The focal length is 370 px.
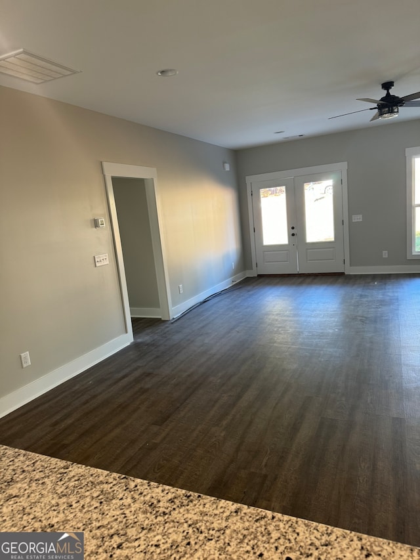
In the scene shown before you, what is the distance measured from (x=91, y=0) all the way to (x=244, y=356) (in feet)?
10.5

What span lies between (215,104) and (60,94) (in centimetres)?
178

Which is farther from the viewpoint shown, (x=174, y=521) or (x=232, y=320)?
(x=232, y=320)

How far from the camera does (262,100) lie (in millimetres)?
4449

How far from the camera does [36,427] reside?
295cm

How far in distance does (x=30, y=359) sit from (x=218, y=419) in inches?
73.3

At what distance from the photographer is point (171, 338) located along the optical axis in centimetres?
480

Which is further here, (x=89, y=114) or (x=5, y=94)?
(x=89, y=114)

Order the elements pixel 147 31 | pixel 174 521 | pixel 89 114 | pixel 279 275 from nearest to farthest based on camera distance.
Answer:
1. pixel 174 521
2. pixel 147 31
3. pixel 89 114
4. pixel 279 275

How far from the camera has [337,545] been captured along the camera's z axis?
65 cm

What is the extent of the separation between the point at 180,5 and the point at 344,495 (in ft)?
9.73

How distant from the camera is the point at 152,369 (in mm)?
3875

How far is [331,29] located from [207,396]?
3.07 meters

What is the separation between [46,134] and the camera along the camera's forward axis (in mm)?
3600

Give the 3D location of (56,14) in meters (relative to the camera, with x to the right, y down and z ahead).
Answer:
(-0.93, -1.61, 2.25)

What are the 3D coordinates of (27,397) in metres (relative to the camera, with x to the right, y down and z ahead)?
(-1.67, 1.08, 3.39)

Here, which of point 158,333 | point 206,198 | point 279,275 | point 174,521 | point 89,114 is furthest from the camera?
point 279,275

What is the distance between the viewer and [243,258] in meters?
8.52

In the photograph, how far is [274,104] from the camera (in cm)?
467

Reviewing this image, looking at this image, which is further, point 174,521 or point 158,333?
point 158,333

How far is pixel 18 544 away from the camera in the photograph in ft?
2.27

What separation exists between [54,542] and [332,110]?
19.2 ft

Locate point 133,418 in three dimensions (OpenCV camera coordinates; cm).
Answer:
(-61, 110, 294)
